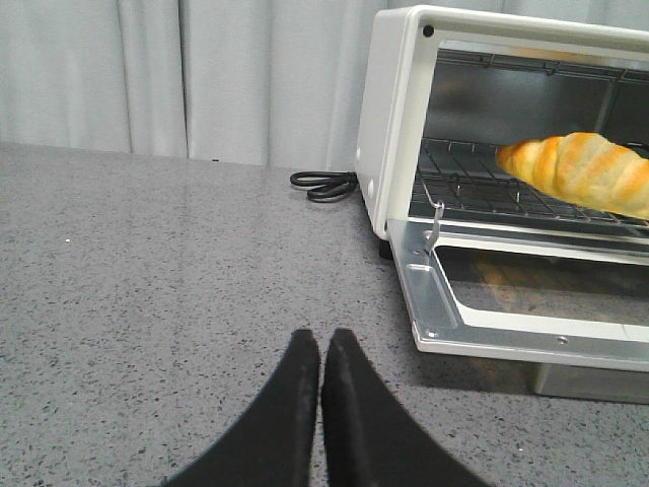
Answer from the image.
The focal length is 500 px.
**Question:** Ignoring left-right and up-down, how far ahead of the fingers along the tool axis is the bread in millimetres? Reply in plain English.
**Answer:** Depth-wise, along the approach, the bread lies in front of the fingers by 268mm.

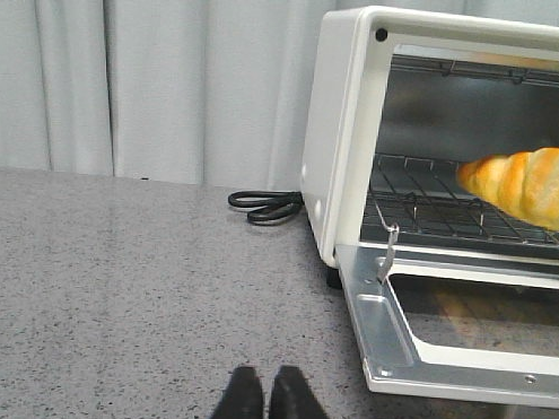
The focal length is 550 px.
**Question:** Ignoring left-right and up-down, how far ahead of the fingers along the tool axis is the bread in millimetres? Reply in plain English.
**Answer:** Depth-wise, along the approach, the bread lies in front of the fingers by 266mm.

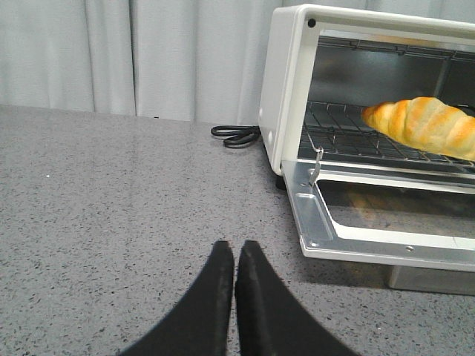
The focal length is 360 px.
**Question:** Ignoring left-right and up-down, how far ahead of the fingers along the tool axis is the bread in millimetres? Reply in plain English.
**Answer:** Depth-wise, along the approach, the bread lies in front of the fingers by 267mm.

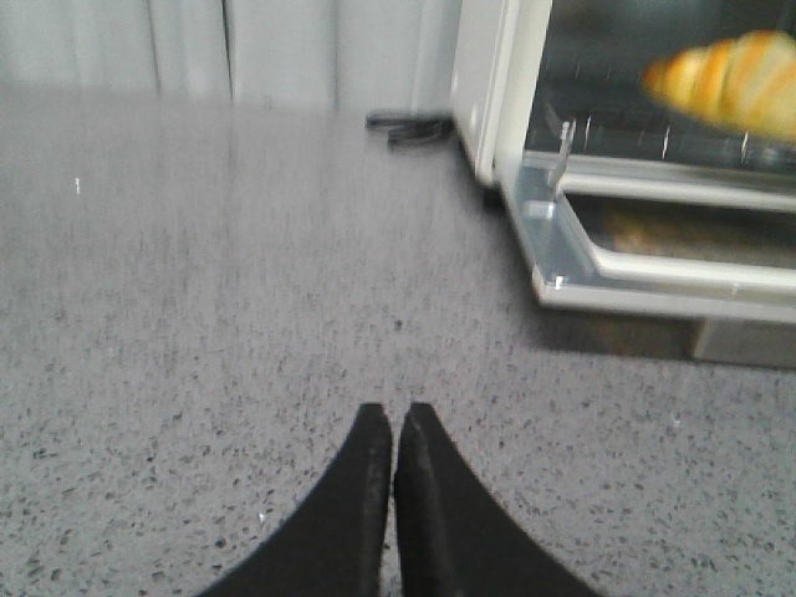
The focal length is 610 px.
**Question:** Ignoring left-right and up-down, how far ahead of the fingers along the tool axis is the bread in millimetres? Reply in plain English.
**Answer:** Depth-wise, along the approach, the bread lies in front of the fingers by 266mm.

